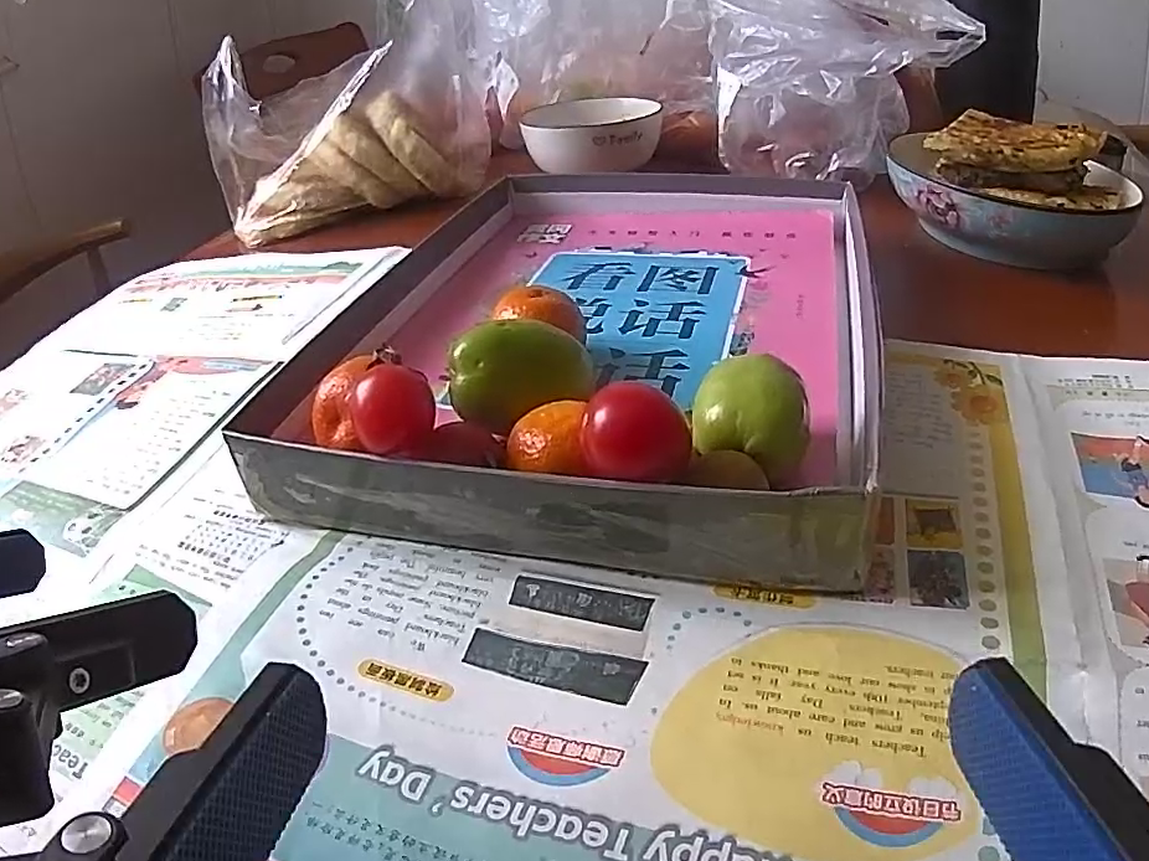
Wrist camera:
**If the green fruit at (750, 405) were knocked straight sideways toward the farther of the photo's left and right edges, which edge would it head for, left or right?
A. left
B. right**
A. left

**Sweeping your eyes across the image from right to left, which do you reach first, the green fruit at (750, 405) or the orange at (542, 444)?
A. the green fruit
B. the orange**
A. the green fruit

